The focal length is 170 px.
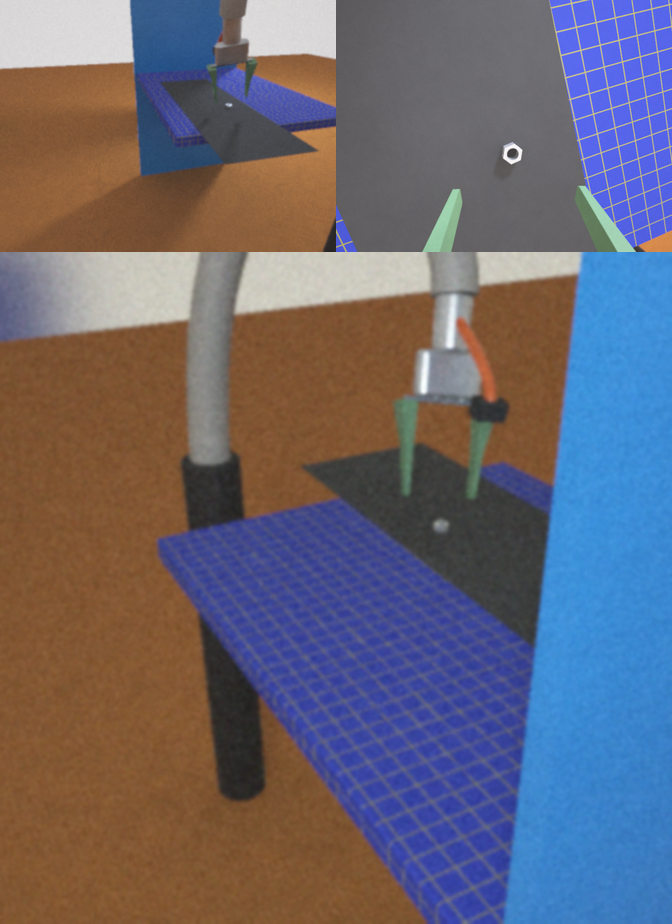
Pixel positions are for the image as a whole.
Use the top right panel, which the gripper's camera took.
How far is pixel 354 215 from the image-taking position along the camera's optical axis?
144 millimetres

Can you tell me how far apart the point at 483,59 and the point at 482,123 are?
55 millimetres

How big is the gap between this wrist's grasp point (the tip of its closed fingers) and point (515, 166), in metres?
0.037

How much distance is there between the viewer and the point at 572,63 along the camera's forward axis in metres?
0.161

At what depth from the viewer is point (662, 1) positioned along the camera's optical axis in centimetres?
17.0

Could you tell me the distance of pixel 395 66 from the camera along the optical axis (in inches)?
5.37

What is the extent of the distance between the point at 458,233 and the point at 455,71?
147 mm

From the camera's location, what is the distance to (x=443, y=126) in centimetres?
14.8

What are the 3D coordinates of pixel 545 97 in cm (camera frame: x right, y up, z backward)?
(3.8, 2.6, -16.0)

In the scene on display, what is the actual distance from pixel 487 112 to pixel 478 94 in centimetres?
1.8

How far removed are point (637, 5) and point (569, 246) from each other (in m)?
0.253

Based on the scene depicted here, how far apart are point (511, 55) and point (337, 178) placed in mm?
175

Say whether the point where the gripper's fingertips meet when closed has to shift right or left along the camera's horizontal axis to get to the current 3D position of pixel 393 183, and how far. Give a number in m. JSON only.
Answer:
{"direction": "left", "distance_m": 0.105}

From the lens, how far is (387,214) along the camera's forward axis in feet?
0.485

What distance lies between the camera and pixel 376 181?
0.144 m

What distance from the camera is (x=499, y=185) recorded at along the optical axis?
0.162 metres

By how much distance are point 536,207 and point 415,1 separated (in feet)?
0.684

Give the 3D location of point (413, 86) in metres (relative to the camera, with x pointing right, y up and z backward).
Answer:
(-0.074, 0.032, -0.140)

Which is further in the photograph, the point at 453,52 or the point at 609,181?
the point at 609,181

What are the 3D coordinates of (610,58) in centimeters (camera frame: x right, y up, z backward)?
(10.3, 6.5, -16.7)

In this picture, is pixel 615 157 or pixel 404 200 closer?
pixel 404 200

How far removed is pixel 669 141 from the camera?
19.0 cm

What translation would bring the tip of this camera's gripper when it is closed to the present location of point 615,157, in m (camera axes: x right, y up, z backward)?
(0.106, 0.017, -0.053)

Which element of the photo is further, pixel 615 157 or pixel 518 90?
pixel 615 157
